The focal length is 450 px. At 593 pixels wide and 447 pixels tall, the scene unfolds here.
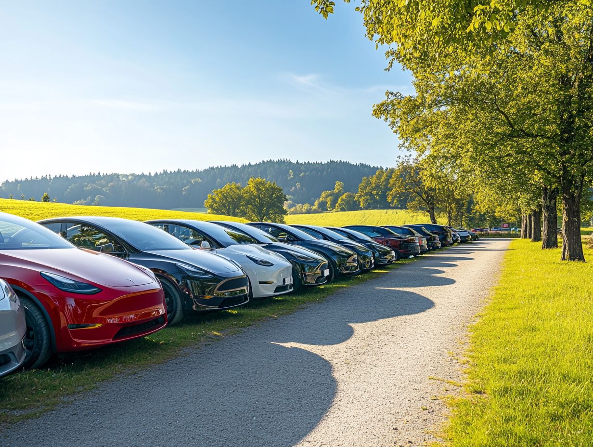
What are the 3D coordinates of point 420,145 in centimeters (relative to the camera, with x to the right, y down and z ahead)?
(679, -426, 2461)

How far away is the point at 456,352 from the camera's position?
538cm

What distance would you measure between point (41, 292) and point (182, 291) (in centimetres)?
222

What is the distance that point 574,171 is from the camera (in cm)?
1348

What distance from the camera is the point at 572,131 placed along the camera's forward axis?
1404 centimetres

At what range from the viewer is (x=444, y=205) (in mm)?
55438

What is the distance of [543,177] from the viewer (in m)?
15.1

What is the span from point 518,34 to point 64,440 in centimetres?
1640

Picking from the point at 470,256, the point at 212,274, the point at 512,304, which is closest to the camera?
the point at 212,274

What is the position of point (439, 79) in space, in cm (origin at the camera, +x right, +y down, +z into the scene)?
(583, -589, 1836)

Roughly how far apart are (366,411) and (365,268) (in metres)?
9.73

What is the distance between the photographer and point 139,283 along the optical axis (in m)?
5.04

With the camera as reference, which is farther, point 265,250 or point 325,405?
point 265,250

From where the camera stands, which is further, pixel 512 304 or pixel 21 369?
pixel 512 304

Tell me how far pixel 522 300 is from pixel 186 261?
241 inches

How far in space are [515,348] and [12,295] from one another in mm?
5182

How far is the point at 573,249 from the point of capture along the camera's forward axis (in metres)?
15.2

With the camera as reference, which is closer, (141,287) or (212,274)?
(141,287)

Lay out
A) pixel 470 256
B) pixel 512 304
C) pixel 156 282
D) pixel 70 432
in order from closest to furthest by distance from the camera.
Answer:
pixel 70 432, pixel 156 282, pixel 512 304, pixel 470 256

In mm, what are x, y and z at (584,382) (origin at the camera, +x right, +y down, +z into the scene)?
(2600, 1438, 4062)

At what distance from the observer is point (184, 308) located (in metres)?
6.45

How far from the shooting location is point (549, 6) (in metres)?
9.56

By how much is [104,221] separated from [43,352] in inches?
128
